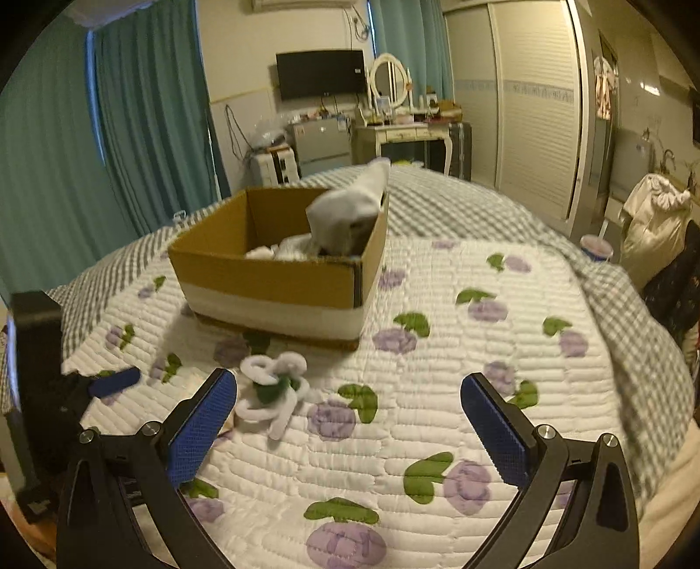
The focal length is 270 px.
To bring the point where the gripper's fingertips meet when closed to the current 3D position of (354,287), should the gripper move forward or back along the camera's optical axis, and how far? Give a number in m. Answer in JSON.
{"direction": "forward", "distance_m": 0.095}

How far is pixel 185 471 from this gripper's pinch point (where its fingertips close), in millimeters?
89

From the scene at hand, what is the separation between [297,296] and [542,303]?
295mm

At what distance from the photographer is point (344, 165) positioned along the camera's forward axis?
1880 mm

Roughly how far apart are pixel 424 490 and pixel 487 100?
2786 millimetres

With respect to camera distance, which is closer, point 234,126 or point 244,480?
point 244,480

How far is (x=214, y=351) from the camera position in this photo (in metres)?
0.28

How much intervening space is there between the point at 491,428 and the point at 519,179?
255.2 centimetres

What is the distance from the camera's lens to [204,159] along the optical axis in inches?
69.52

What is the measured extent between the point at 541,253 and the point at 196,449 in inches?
18.99

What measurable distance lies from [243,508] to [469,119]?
300.4 cm

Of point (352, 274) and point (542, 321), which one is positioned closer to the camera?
point (352, 274)

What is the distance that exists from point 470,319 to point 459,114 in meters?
2.43

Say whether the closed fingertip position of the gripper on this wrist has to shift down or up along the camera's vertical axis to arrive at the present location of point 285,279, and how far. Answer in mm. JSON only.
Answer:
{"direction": "up", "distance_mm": 49}

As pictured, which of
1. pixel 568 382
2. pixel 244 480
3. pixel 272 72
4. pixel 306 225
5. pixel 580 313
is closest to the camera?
pixel 244 480

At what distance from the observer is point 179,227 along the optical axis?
52.1 cm

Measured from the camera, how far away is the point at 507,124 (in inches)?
67.61

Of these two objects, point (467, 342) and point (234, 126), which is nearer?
point (467, 342)

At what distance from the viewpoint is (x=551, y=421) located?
0.18 m

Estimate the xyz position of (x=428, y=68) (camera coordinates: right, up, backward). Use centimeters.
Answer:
(77.6, 217.7, -184.7)

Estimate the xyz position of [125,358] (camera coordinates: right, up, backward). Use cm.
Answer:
(-32.5, -9.4, -28.4)

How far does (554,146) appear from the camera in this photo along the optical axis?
139.8 centimetres

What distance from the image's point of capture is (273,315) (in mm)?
259

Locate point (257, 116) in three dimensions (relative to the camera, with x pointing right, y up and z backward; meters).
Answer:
(-0.711, 1.389, -1.696)

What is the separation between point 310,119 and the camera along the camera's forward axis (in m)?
1.64

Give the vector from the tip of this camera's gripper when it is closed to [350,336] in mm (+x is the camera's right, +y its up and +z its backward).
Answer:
(1, -6, -136)

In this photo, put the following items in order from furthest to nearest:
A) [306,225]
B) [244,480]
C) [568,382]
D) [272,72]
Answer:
[272,72]
[306,225]
[568,382]
[244,480]
